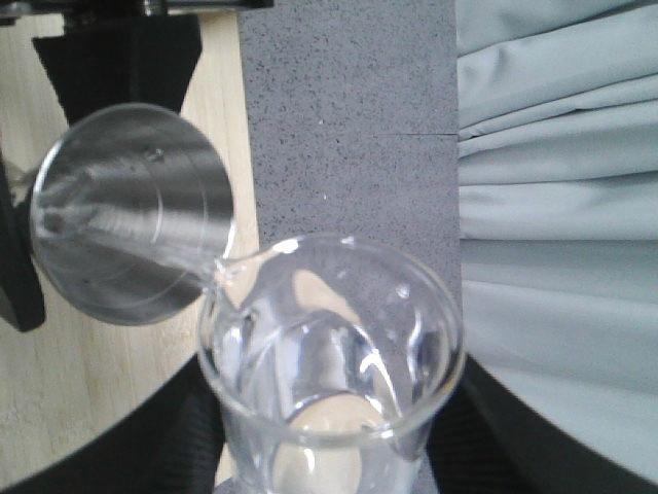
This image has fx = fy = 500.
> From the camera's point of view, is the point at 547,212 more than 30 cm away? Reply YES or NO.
YES
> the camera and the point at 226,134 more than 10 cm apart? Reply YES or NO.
YES
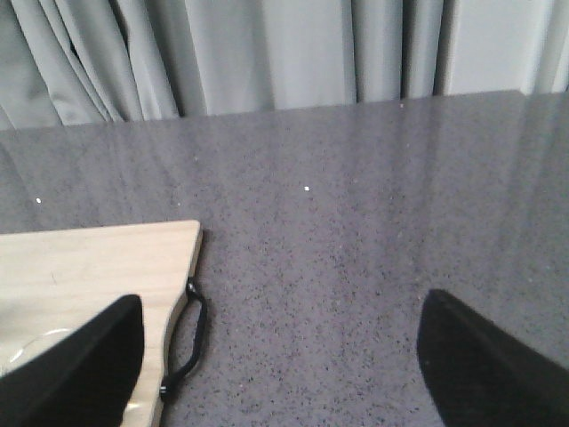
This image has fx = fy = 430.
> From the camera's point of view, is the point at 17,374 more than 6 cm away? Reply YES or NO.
YES
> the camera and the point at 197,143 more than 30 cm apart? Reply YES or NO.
YES
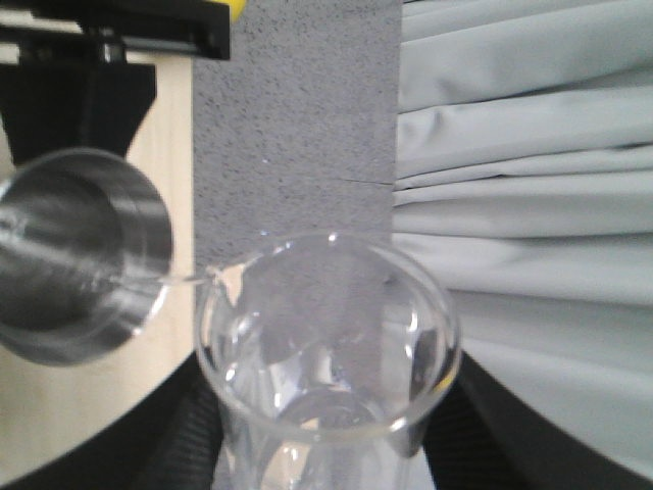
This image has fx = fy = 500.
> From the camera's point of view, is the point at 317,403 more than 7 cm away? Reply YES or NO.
YES
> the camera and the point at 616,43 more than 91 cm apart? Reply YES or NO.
NO
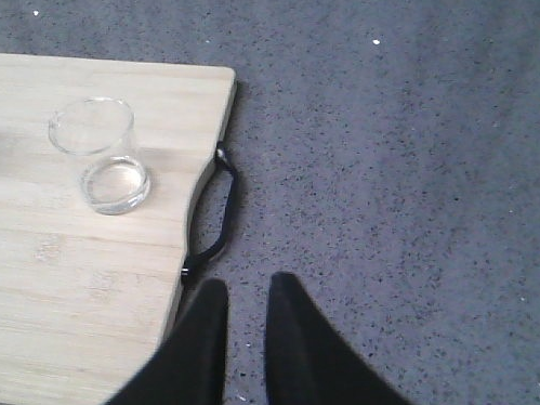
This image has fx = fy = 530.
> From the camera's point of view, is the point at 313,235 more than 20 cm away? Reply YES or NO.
YES
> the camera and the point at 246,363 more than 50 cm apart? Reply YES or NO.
NO
